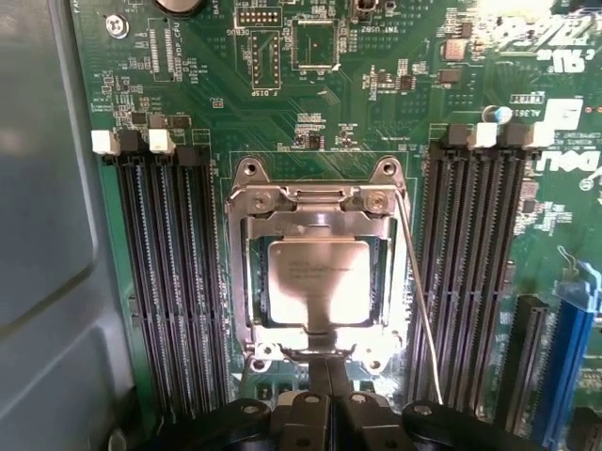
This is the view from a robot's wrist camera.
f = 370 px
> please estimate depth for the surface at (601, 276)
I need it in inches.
The distance between the lens and the surface at (601, 276) is 5.8 inches.
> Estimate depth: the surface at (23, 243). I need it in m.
The surface at (23, 243) is at a depth of 0.116 meters.
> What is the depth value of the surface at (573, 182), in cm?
The surface at (573, 182) sits 15.1 centimeters from the camera.
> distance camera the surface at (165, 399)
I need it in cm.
In this image, the depth of the surface at (165, 399) is roughly 18.6 centimeters.
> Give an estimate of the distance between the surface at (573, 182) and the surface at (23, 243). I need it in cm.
The estimated distance from the surface at (23, 243) to the surface at (573, 182) is 20.5 centimeters.
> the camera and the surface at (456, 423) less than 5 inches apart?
yes
